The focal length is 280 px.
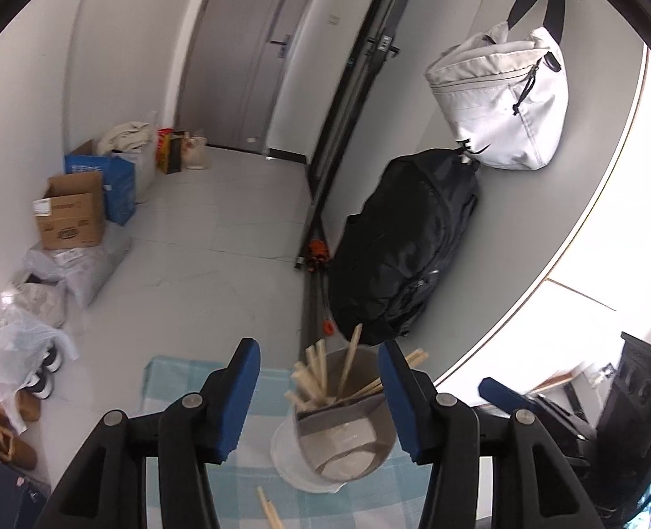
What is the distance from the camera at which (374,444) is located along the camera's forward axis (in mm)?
236

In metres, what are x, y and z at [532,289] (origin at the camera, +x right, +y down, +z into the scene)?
(0.331, 0.034, 0.358)

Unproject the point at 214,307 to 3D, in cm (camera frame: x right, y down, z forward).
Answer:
(-39.4, 15.0, 93.5)

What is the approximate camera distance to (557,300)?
407 mm

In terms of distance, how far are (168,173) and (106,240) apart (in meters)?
0.914

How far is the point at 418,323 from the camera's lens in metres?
0.615

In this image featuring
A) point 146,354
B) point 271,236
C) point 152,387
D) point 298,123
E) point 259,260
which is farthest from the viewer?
point 298,123

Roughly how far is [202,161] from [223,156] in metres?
0.316

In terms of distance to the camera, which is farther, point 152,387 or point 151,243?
point 151,243

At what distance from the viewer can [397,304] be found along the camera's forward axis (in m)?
0.545

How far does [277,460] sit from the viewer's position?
268 millimetres

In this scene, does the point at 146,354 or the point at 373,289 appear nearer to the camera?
the point at 373,289

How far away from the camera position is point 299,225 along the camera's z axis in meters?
1.529

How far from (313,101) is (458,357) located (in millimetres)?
2199

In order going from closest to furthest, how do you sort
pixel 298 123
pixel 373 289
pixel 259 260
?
1. pixel 373 289
2. pixel 259 260
3. pixel 298 123

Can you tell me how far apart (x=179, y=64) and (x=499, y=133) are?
7.672 feet

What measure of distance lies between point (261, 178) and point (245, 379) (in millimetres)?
1938

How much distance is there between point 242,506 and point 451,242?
0.523m

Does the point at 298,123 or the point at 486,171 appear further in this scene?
the point at 298,123

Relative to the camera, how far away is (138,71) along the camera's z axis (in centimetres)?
109.1

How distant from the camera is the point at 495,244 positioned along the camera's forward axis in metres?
0.434

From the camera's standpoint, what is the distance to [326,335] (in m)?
0.976

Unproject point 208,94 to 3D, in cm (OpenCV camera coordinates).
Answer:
(-94.5, -141.4, 186.0)
